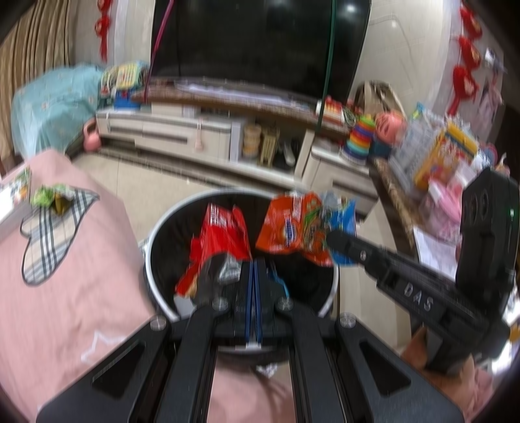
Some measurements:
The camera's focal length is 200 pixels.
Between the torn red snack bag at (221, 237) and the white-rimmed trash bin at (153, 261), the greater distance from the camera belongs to the white-rimmed trash bin.
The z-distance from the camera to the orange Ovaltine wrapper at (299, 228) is 6 inches.
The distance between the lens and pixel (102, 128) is 44 inches.
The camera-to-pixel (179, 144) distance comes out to 41 inches.
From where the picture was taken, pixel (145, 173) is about 43 inches away.
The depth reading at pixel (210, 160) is 42 inches.
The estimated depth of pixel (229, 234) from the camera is 5 inches.
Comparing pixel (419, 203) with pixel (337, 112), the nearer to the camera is pixel (419, 203).
